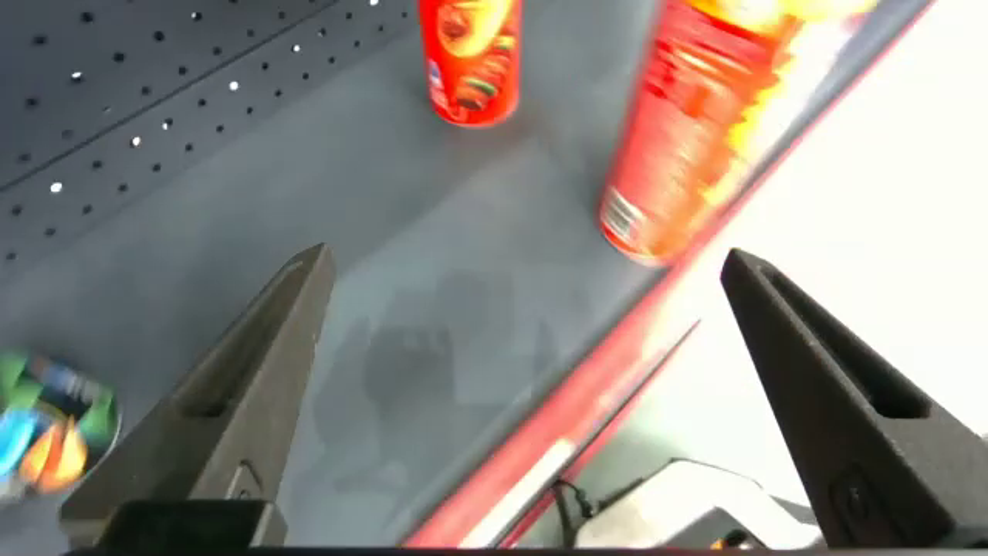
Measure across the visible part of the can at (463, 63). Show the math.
Physical span ≈ 6.3 cm
Edge pixels: (426, 63), (519, 63)
Span in pixels = 519 − 426 = 93 px
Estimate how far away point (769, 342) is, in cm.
10.5
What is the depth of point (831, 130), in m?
0.37
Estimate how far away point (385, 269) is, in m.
0.33
